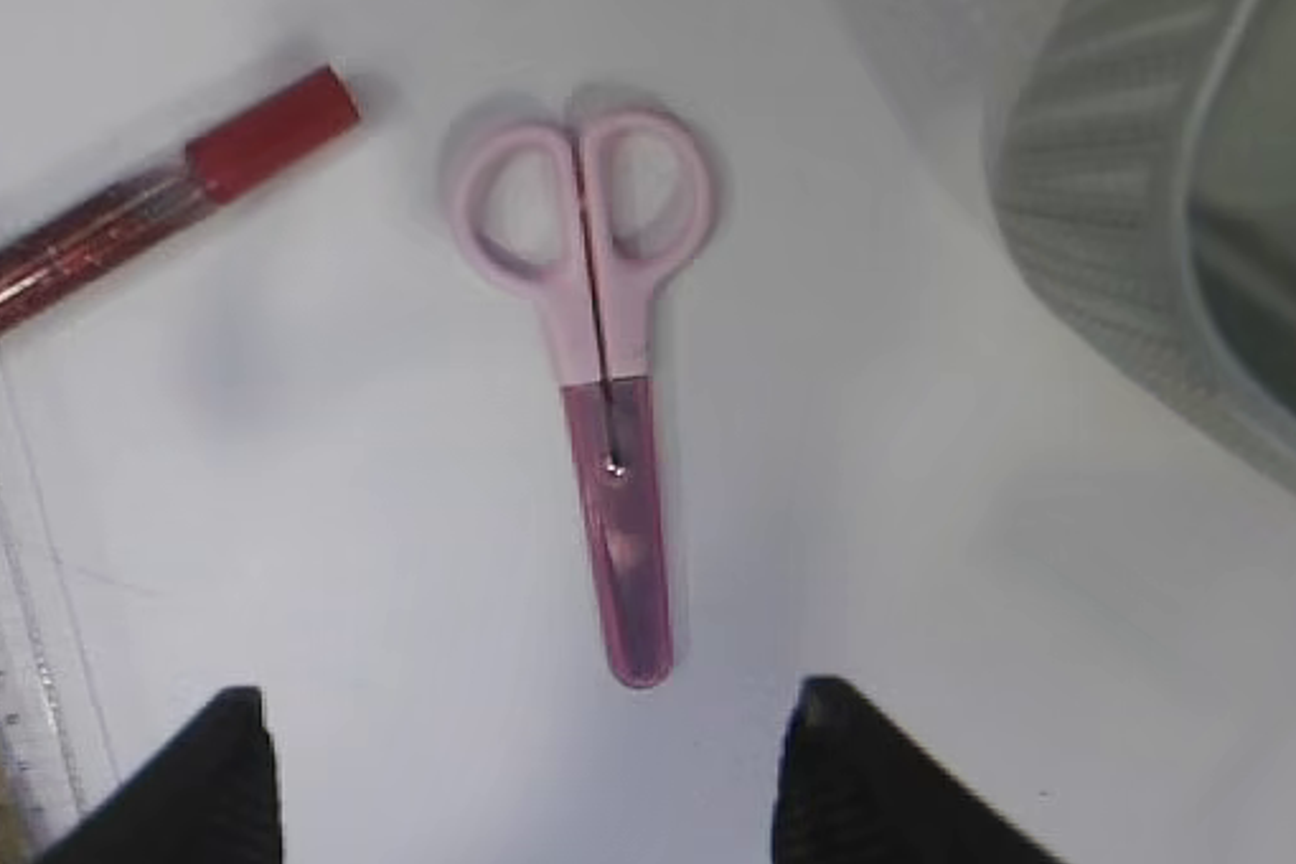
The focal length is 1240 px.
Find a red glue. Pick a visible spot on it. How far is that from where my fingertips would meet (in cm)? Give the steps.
Where the fingertips would meet: at (524, 718), depth ≈ 12.1 cm
Red glue: at (52, 265), depth ≈ 24.0 cm
Forward = object depth - fingertip depth = 24.0 - 12.1 = 11.9 cm
Right of the fingertips ≈ -9.2 cm
Down from the fingertips ≈ -6.2 cm
Total distance = √(forward² + right² + down²) = √(11.9² + (-9.2)² + (-6.2)²) = 16.3 cm
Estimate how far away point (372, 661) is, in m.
0.271
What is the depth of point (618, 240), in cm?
26.0
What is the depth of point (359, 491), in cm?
26.4
